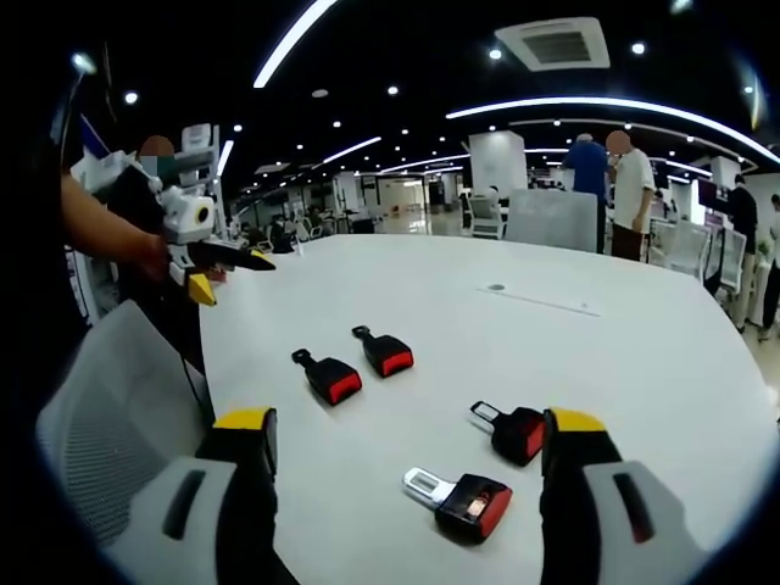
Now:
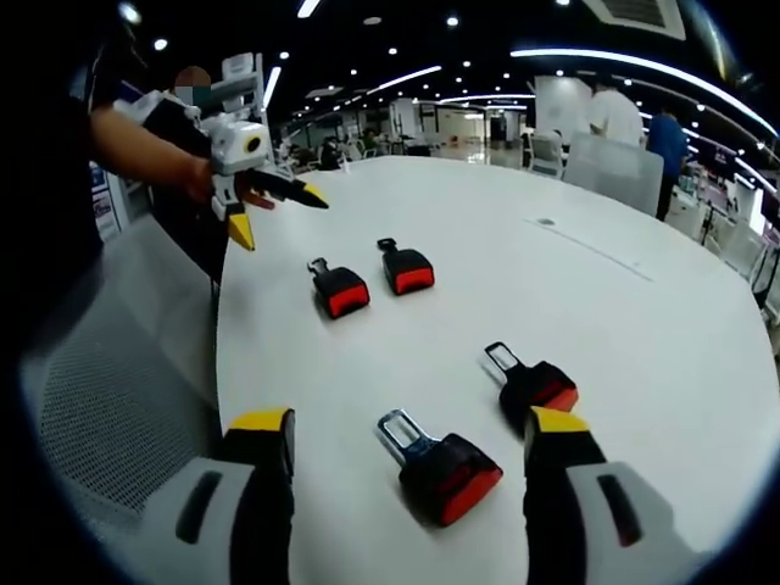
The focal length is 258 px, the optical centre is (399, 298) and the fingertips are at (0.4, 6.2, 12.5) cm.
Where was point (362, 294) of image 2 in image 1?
[355, 381]
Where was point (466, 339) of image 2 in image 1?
[451, 404]
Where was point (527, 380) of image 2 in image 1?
[510, 424]
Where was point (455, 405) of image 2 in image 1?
[458, 455]
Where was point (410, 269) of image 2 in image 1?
[392, 355]
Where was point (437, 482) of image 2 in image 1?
[464, 511]
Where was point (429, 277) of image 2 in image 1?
[409, 358]
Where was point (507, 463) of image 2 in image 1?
[515, 485]
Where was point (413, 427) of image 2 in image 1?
[431, 478]
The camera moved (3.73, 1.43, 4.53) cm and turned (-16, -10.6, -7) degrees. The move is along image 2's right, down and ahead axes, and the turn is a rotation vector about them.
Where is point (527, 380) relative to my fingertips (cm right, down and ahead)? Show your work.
Same point in image 1: (510, 424)
Lens distortion: significant, but it mostly cancels in the depth
Corrected for the turn = (510, 424) rotated by (16, 10.6, 7) degrees = (545, 366)
Parallax in x = 545 - 527 = 18 px
Pixels from centre = 545 - 399 = 146 px
Depth = (focal length * move right - pixels from centre * move ahead) / parallax = (258 * 3.73 - 146 * 4.53) / 18 = (962.34 - 661.38) / 18 = 300.96 / 18 = 16.7 cm
Right of the camera ≈ 9.4 cm
Down from the camera ≈ 6.1 cm
From the fingertips = (right, down, depth) - fingertips = (9.4, 6.1, 16.7) - (0.4, 6.2, 12.5) = (9.0, -0.1, 4.2) cm
Would closing now pinch that exact spot? no
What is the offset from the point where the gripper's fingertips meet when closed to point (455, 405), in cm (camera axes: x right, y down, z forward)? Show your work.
Same point in image 1: (458, 455)
Lens distortion: significant, but it mostly cancels in the depth
Corrected for the turn = (458, 455) rotated by (16, 10.6, 7) degrees = (486, 382)
Parallax in x = 486 - 455 = 31 px
Pixels from centre = 486 - 399 = 87 px
Depth = (focal length * move right - pixels from centre * move ahead) / parallax = (258 * 3.73 - 87 * 4.53) / 31 = (962.34 - 394.11) / 31 = 568.23 / 31 = 18.3 cm
Right of the camera ≈ 4.3 cm
Down from the camera ≈ 8.3 cm
From the fingertips = (right, down, depth) - fingertips = (4.3, 8.3, 18.3) - (0.4, 6.2, 12.5) = (3.9, 2.1, 5.8) cm
Would closing now pinch that exact spot? no
